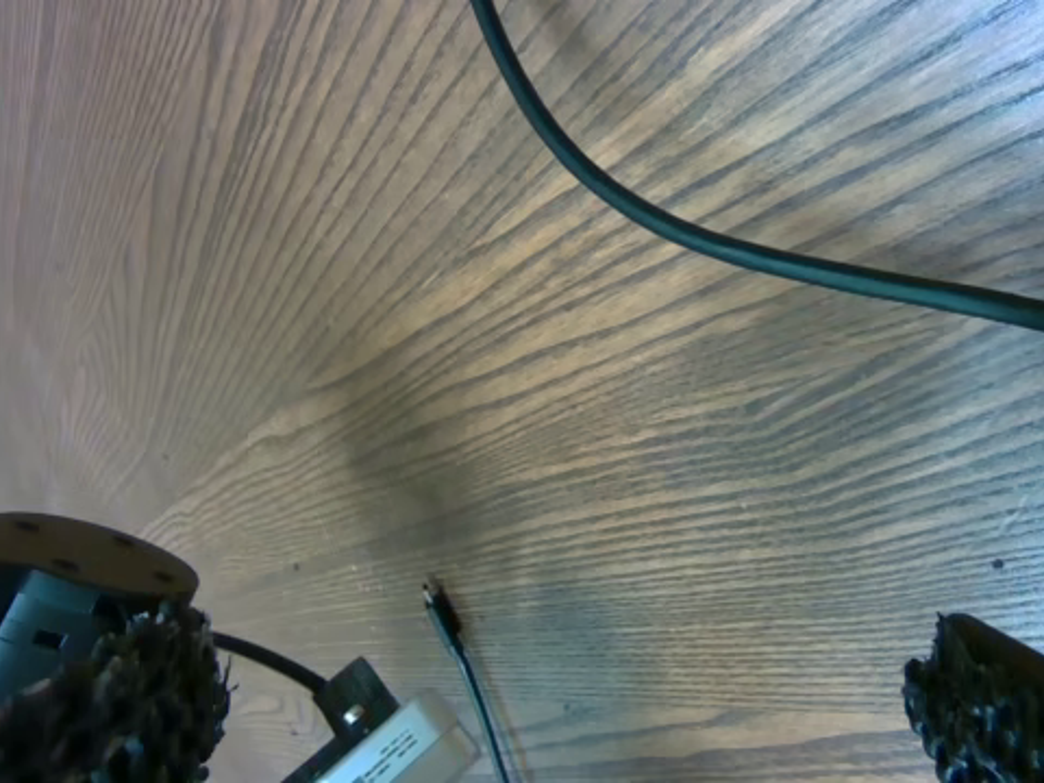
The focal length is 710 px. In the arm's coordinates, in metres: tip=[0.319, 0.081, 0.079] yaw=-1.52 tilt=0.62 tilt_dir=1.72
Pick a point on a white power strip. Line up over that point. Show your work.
White power strip: at (418, 749)
Where the gripper would land: (823, 392)
Offset right in the image ≈ -0.071 m
Offset up in the image ≈ -0.104 m
Image right, in the arm's axes = (cos(yaw), sin(yaw)) = (cos(-1.52), sin(-1.52)) = (0.051, -0.999)
Image up, in the arm's axes = (-sin(yaw), cos(yaw)) = (0.999, 0.051)
Move = offset right · image right + offset up · image up = -0.071 · (0.051, -0.999) + (-0.104) · (0.999, 0.051) = (-0.108, 0.066) m
Goal = tip + move = (0.319, 0.081) + (-0.108, 0.066) = (0.211, 0.147) m
Distance to move = √((-0.108)² + 0.066²) = 0.127 m
Lined up to begin with (within 0.02 m)? 0.127 ≥ 0.02, so no
